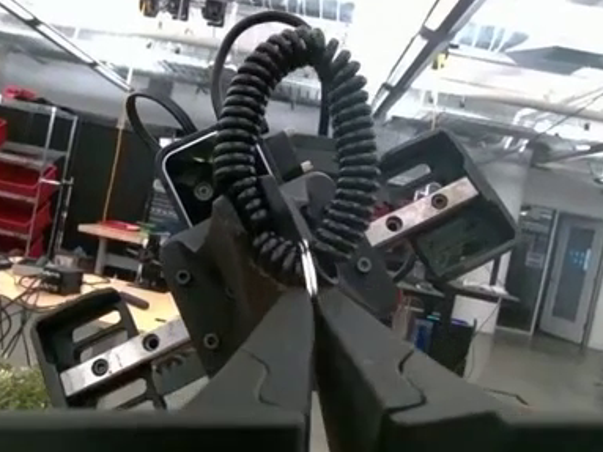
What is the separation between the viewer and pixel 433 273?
210 millimetres

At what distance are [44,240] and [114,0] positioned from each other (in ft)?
7.370

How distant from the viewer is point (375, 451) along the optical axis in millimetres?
66

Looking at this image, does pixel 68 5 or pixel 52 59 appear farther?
pixel 52 59

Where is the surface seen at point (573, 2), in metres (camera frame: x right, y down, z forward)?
(1.861, -1.533, 3.594)

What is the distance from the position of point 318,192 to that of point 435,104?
5071 millimetres

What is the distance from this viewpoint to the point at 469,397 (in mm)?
63

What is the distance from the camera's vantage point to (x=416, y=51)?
3.534 m

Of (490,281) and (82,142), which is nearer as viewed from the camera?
(490,281)

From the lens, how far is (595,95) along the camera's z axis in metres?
4.429

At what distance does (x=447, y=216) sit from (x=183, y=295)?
10.6cm

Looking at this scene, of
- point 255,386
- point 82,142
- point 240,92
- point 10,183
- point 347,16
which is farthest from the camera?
point 82,142

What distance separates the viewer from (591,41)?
12.022 feet

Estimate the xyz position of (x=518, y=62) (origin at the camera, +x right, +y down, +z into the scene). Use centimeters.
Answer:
(165.0, -124.9, 398.3)

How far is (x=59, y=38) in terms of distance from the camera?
4.495 m

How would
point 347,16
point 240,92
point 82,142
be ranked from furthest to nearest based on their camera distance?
point 82,142, point 347,16, point 240,92

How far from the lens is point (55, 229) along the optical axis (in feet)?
15.041

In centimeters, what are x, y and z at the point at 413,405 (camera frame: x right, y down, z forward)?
(1.3, 2.1, 6.2)

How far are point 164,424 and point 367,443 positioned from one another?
4.2 centimetres

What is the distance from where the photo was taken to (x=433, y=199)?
20.5 centimetres

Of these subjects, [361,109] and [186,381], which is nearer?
[361,109]

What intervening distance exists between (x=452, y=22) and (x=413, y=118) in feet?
6.716

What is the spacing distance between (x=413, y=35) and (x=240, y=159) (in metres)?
3.617
